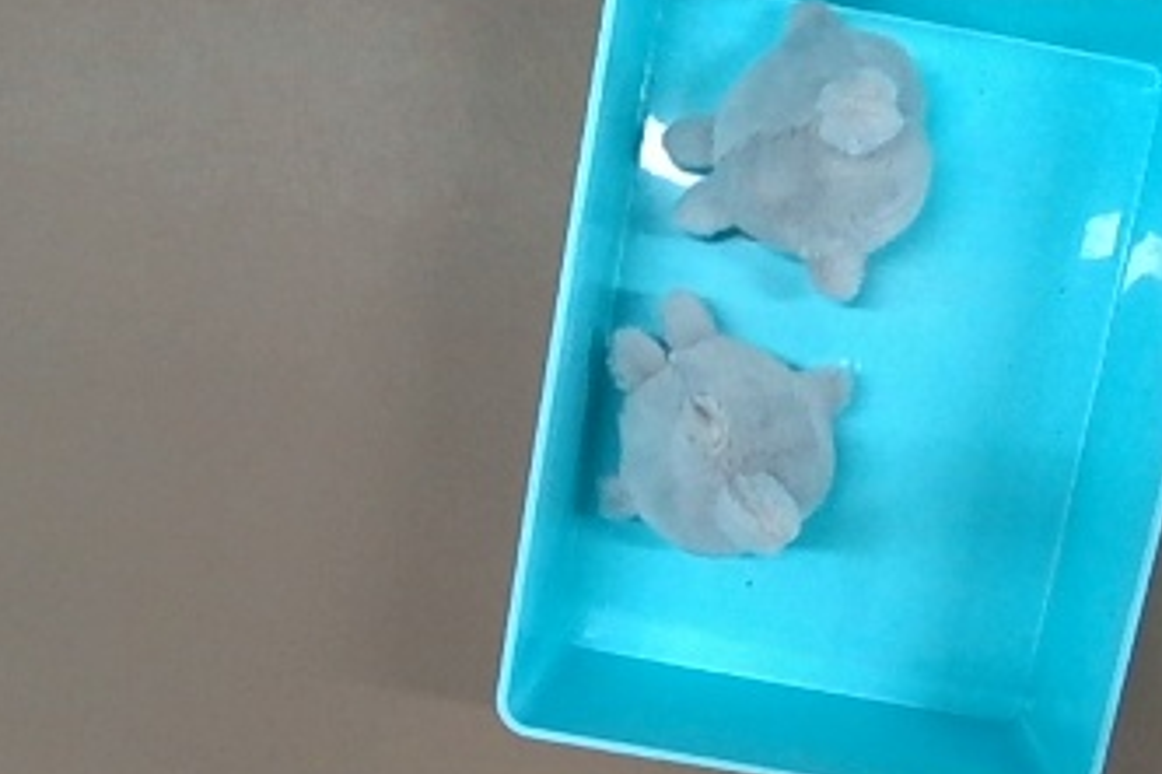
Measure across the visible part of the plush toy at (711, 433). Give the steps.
True size ≈ 9.5 cm
Opposite edges: (620, 392), (827, 486)
Size in pixels = sqrt((827 - 620)^2 + (486 - 392)^2) = 227 px
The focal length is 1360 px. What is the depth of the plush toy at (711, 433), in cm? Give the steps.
Distance = focal length * true size / size in pixels = 1360 * 9.5 / 227 = 56.9 cm
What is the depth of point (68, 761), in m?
0.653
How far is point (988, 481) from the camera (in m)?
0.618
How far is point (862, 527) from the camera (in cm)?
62.4
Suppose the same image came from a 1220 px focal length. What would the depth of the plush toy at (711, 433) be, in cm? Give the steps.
Distance = focal length * true size / size in pixels = 1220 * 9.5 / 227 = 51.1 cm
